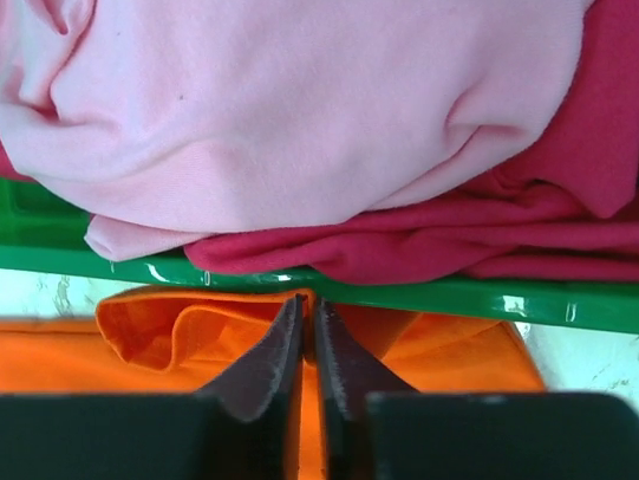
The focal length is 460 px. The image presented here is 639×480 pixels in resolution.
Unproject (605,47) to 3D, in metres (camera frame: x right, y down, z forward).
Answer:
(0.076, -0.051, 0.123)

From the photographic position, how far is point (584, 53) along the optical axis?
125 mm

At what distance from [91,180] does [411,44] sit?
12.0 centimetres

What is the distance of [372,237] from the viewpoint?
148 mm

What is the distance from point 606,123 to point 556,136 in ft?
0.042

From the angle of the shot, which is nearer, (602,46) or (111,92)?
(602,46)

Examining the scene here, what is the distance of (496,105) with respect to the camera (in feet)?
0.397

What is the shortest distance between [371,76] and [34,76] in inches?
5.19

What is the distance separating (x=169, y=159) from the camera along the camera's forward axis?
14.8cm

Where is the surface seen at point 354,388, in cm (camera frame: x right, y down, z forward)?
(0.6, 2.6, 7.9)

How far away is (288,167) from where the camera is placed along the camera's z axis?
13.9 cm

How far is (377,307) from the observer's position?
16.9 centimetres

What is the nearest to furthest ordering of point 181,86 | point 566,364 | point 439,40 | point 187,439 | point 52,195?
point 187,439 → point 439,40 → point 181,86 → point 566,364 → point 52,195

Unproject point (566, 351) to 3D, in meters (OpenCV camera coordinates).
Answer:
(0.107, 0.048, 0.199)

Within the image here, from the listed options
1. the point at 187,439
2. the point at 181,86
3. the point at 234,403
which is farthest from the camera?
the point at 181,86

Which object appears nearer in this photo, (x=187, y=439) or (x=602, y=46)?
(x=187, y=439)

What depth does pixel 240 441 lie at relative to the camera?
4.4 centimetres

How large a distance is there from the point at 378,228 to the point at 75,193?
0.392 feet

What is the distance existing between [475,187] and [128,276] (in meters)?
0.135

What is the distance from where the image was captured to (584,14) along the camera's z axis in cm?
12.4

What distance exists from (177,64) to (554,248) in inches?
5.10

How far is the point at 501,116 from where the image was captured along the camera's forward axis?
12.1 cm

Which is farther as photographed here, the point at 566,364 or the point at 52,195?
the point at 52,195
